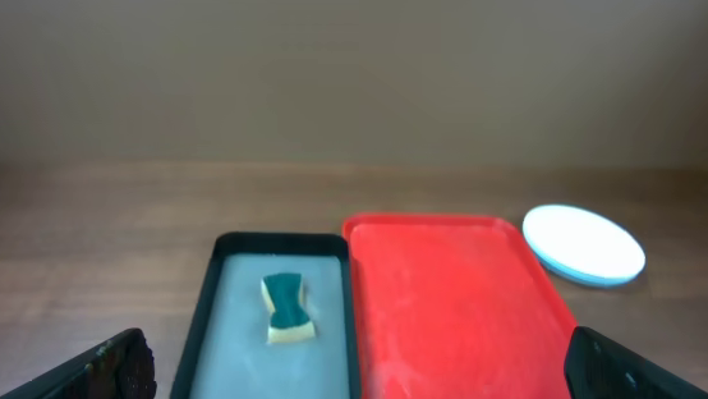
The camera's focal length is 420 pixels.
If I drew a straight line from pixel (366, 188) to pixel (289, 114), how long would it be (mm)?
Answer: About 202 millimeters
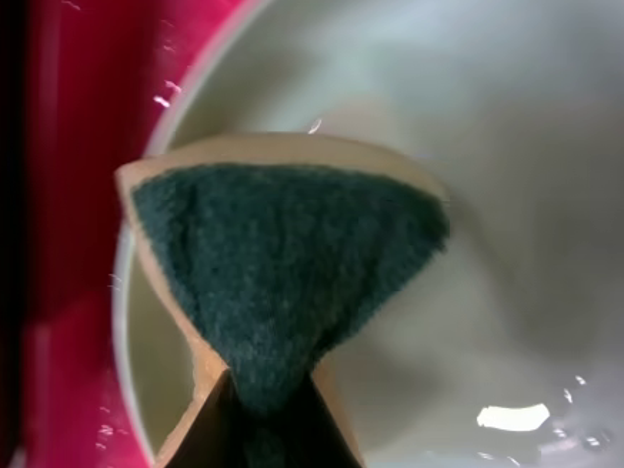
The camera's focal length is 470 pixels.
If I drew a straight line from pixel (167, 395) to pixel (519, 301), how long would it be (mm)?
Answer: About 83 millimeters
